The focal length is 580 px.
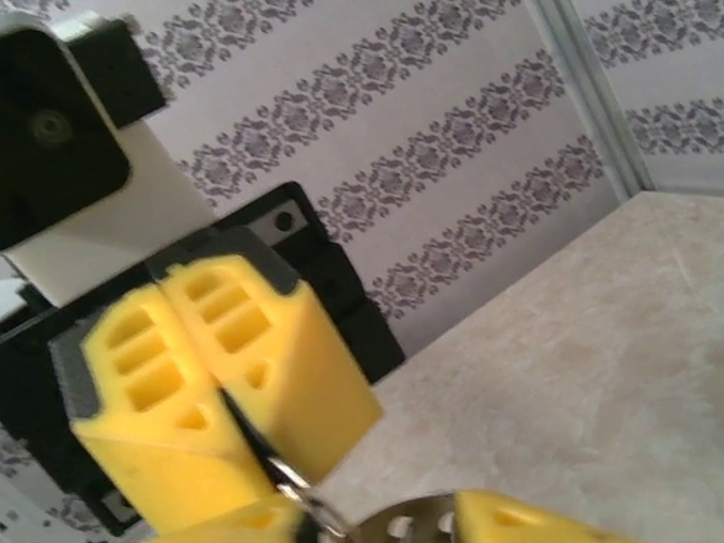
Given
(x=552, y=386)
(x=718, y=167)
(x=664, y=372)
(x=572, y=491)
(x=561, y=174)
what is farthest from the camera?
(x=561, y=174)

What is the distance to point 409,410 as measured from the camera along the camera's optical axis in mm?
655

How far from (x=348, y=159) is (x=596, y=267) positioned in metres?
0.34

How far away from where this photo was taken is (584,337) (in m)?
0.58

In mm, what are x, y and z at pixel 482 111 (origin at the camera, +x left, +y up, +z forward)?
(-164, 217, 786)

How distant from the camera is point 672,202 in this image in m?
0.71

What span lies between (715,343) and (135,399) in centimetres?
48.9

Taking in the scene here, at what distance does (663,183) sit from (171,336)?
83.6 cm

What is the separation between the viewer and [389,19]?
741 millimetres

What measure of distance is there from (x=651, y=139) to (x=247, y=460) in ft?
2.69

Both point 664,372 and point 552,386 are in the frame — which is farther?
point 552,386

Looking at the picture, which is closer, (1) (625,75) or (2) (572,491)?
(2) (572,491)

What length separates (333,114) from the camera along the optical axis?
29.49 inches

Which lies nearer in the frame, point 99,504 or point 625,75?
point 99,504

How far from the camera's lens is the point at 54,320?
0.15m

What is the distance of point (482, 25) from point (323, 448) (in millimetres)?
774

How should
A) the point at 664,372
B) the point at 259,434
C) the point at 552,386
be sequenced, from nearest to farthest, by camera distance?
the point at 259,434
the point at 664,372
the point at 552,386

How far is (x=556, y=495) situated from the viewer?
42.4 cm

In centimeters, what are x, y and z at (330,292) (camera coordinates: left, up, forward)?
(1.0, -0.7, 17.9)

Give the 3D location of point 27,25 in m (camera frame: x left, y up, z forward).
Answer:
(0.072, 0.053, 0.128)

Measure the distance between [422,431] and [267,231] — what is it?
474mm

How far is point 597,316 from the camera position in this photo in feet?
1.96

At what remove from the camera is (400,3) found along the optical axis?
2.429ft
